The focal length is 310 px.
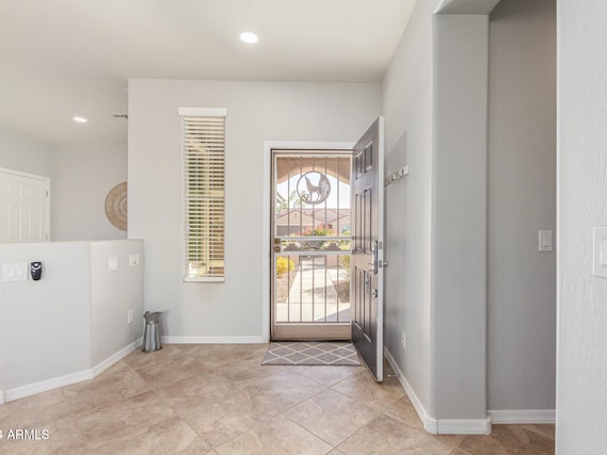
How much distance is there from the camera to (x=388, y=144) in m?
2.68

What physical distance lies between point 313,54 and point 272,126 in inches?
31.0

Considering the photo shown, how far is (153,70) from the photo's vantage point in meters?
3.01

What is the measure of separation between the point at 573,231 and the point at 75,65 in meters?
3.80

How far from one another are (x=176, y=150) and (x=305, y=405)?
261 centimetres

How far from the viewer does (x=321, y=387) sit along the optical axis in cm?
228

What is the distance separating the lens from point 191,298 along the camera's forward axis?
3193 millimetres

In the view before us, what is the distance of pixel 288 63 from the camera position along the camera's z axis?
283 centimetres

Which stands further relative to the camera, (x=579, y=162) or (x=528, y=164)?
(x=528, y=164)

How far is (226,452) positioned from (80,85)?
3669mm

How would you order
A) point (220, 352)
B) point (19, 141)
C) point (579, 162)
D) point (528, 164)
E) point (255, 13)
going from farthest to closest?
point (19, 141) > point (220, 352) > point (255, 13) > point (528, 164) > point (579, 162)

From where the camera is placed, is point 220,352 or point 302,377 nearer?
point 302,377

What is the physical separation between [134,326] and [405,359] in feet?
8.27

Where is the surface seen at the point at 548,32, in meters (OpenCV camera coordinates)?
(1.47, -1.17, 1.79)

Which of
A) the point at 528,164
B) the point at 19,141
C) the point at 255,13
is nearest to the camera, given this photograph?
the point at 528,164

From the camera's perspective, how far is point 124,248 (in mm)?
2882

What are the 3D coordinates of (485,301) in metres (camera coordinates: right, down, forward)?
(1.06, 0.43, 1.76)

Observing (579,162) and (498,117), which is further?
(498,117)

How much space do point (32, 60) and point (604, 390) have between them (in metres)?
4.18

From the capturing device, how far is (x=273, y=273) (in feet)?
10.8

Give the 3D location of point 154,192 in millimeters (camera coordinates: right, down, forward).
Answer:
(-1506, -356, 3182)

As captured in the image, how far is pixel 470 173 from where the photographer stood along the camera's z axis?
172cm

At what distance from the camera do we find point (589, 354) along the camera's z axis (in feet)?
2.46
